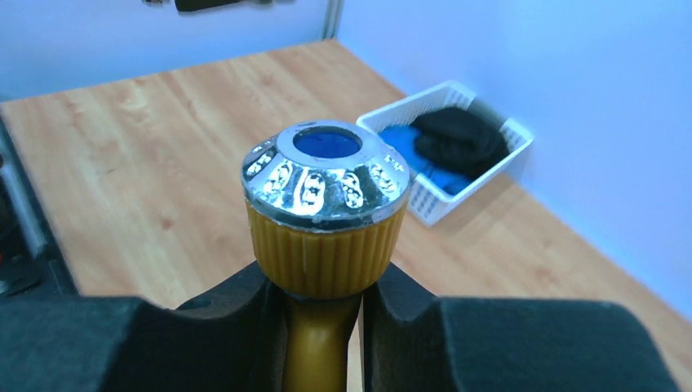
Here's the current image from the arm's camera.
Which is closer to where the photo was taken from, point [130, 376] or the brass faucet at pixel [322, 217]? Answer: point [130, 376]
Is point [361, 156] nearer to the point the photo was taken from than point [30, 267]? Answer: yep
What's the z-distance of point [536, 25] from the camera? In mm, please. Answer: approx. 594 mm
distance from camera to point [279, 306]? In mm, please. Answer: approx. 94 mm
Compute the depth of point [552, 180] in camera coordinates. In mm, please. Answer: approx. 670 mm
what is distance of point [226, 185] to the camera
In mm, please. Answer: approx. 543 mm
